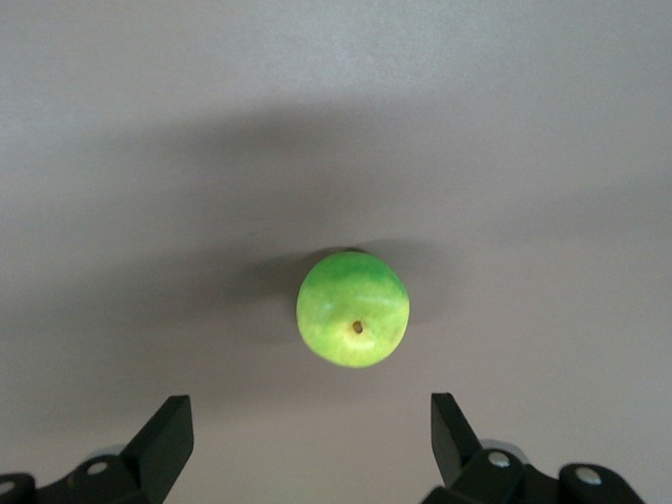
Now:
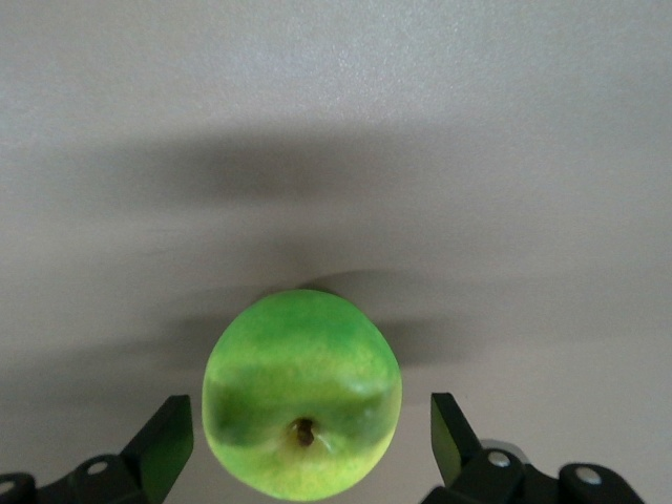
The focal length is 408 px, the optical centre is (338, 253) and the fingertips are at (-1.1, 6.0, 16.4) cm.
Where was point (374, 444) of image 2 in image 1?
[395, 333]
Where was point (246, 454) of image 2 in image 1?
[327, 337]
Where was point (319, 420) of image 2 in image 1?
[366, 319]
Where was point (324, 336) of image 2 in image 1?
[368, 273]
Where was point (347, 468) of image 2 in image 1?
[381, 346]
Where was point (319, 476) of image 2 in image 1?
[366, 350]
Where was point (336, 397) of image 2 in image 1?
[375, 305]
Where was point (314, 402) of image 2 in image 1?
[363, 308]
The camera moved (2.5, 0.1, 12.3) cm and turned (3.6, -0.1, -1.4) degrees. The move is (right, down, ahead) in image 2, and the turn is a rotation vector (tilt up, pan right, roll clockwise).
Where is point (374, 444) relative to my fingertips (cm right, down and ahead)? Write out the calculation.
Same point in image 1: (395, 333)
Lens distortion: small
With the camera's turn undone = (395, 333) rotated by (-3.6, 0.1, 1.4) degrees = (394, 361)
Shift in y = 361 − 444 = -83 px
Pixels from centre = 361 − 253 = 108 px
Depth = (focal length × move down − pixels from centre × move ahead) ÷ shift = (408 × 0.1 − 108 × 12.3) ÷ (-83) = (40.8 − 1328.4) ÷ (-83) = -1287.6 ÷ (-83) = 15.5 cm
Right of the camera = (x − centre x) × depth ÷ focal length = (374 − 338) × 15.5 ÷ 408 = 1.4 cm
Down from the camera = (y − centre y) × depth ÷ focal length = (444 − 253) × 15.5 ÷ 408 = 7.3 cm
From the fingertips = (right, down, depth) − fingertips = (1.4, 7.3, 15.5) − (-1.1, 6.0, 16.4) = (2.5, 1.3, -0.9) cm
Between the fingers? maybe
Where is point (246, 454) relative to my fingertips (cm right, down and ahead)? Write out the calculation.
Same point in image 1: (327, 337)
Lens distortion: small
With the camera's turn undone = (327, 337) rotated by (-3.6, 0.1, 1.4) degrees = (325, 364)
Shift in y = 364 − 454 = -90 px
Pixels from centre = 364 − 253 = 111 px
Depth = (focal length × move down − pixels from centre × move ahead) ÷ shift = (408 × 0.1 − 111 × 12.3) ÷ (-90) = (40.8 − 1365.3) ÷ (-90) = -1324.5 ÷ (-90) = 14.7 cm
Right of the camera = (x − centre x) × depth ÷ focal length = (246 − 338) × 14.7 ÷ 408 = -3.3 cm
Down from the camera = (y − centre y) × depth ÷ focal length = (454 − 253) × 14.7 ÷ 408 = 7.2 cm
From the fingertips = (right, down, depth) − fingertips = (-3.3, 7.2, 14.7) − (-1.1, 6.0, 16.4) = (-2.2, 1.2, -1.7) cm
Between the fingers? maybe
